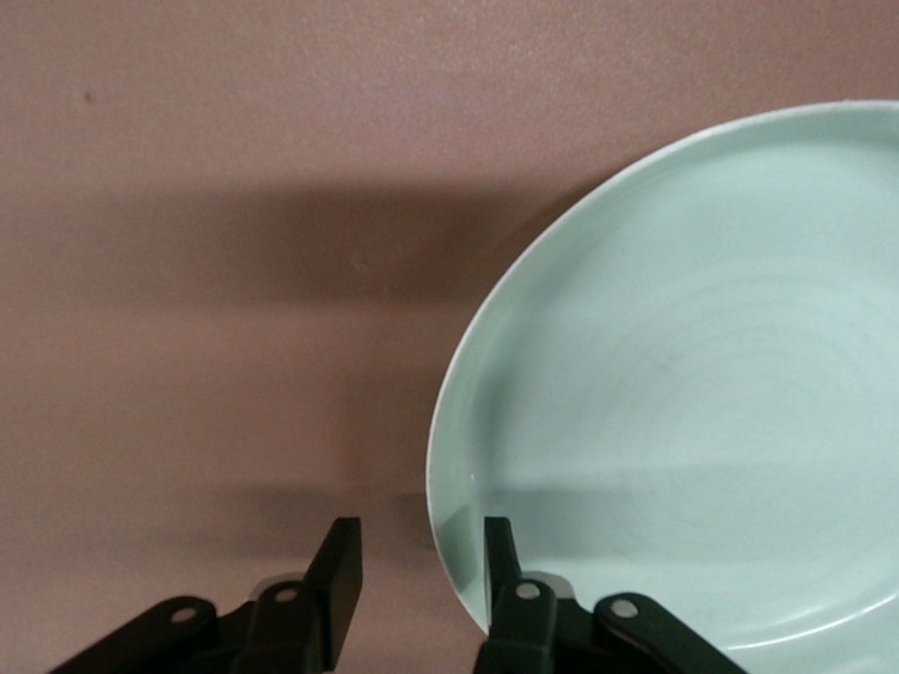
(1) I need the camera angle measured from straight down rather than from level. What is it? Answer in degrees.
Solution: 20
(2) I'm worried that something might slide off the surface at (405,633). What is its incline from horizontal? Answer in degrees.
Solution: 0
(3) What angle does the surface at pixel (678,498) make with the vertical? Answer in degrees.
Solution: 89
